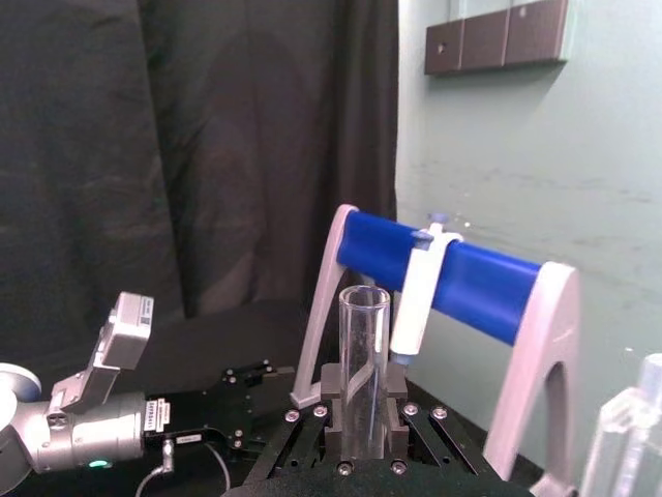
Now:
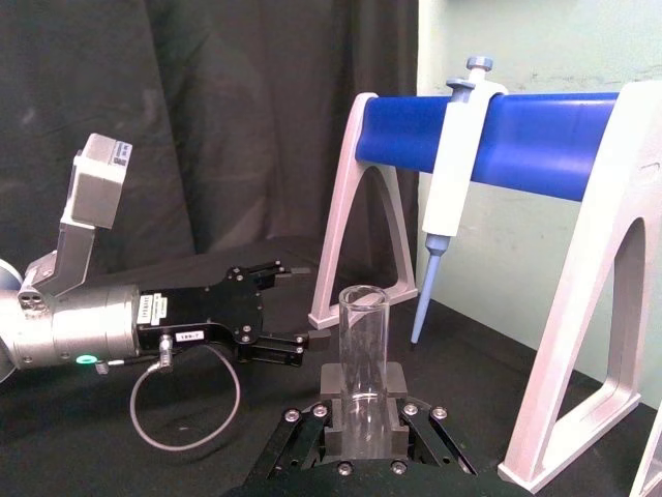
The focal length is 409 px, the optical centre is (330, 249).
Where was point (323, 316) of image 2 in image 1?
[304, 396]
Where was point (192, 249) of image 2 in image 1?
[182, 313]
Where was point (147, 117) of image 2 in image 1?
[147, 198]
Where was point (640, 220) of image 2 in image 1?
[561, 362]
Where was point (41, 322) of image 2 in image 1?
[63, 435]
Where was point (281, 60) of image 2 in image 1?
[273, 144]
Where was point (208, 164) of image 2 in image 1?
[201, 236]
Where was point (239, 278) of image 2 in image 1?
[232, 380]
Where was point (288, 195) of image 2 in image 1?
[274, 261]
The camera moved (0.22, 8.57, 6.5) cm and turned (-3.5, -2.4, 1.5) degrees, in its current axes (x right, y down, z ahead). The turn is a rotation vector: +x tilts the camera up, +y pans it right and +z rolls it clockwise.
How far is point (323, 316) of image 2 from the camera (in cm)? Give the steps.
In image 1: (304, 396)
Lens distortion: small
With the camera's turn undone = (304, 396) rotated by (3.5, 2.4, -1.5) degrees = (325, 369)
Disparity in y = 369 - 316 = 53 px
Pixels from centre = 369 - 249 = 120 px
Depth = (focal length · move down - pixels from centre · move ahead) / disparity = (409 · 8.57 - 120 · 6.5) / 53 = (3505.13 - 780) / 53 = 2725.13 / 53 = 51.4 cm
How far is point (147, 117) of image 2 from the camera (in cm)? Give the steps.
In image 1: (147, 198)
Lens distortion: small
With the camera's turn undone = (147, 198) rotated by (3.5, 2.4, -1.5) degrees = (164, 178)
Disparity in y = 178 - 117 = 61 px
Pixels from centre = 178 - 249 = -71 px
Depth = (focal length · move down - pixels from centre · move ahead) / disparity = (409 · 8.57 - (-71) · 6.5) / 61 = (3505.13 - (-461.5)) / 61 = 3966.63 / 61 = 65.0 cm
